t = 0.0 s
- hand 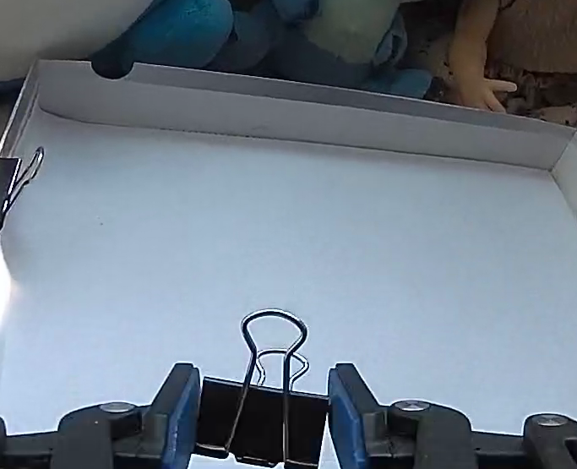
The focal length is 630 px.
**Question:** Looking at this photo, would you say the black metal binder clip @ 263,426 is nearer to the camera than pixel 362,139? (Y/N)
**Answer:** Y

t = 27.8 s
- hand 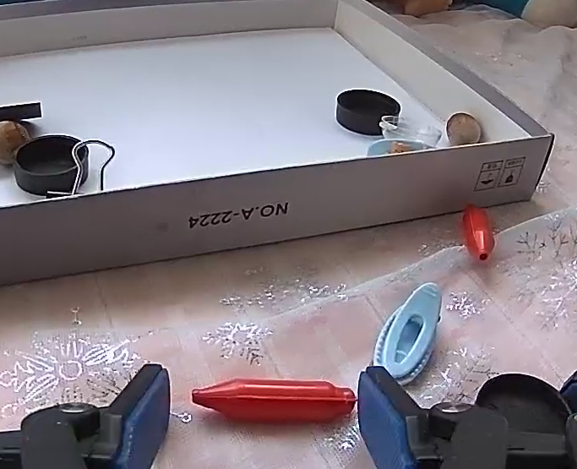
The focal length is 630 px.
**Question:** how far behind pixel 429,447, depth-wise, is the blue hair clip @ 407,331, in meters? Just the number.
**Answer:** 0.099

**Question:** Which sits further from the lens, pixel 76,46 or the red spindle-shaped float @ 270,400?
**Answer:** pixel 76,46

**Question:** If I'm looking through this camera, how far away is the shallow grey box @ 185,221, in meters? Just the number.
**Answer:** 0.215

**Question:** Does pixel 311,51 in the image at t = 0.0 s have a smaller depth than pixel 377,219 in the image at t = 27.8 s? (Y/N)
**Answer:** N

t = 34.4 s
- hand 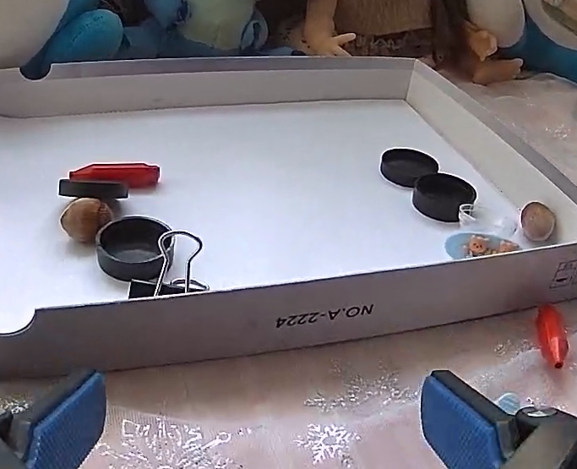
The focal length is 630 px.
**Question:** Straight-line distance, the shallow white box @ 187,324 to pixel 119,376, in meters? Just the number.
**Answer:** 0.032

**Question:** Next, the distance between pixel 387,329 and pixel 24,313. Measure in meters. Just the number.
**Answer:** 0.140

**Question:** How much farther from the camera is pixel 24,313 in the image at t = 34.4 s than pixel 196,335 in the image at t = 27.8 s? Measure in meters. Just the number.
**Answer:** 0.030

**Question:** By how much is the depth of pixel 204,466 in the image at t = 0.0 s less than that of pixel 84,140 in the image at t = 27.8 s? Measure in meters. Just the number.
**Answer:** 0.097

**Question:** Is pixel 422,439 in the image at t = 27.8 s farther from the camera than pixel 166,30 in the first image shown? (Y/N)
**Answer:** N

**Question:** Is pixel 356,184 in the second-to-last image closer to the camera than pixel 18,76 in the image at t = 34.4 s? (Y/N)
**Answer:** Y

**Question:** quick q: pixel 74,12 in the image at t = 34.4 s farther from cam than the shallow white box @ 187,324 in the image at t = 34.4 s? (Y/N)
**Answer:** Y

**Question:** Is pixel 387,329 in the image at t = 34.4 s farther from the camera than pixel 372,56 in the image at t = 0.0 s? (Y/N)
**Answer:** N

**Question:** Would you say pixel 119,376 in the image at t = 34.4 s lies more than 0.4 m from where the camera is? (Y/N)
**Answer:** N

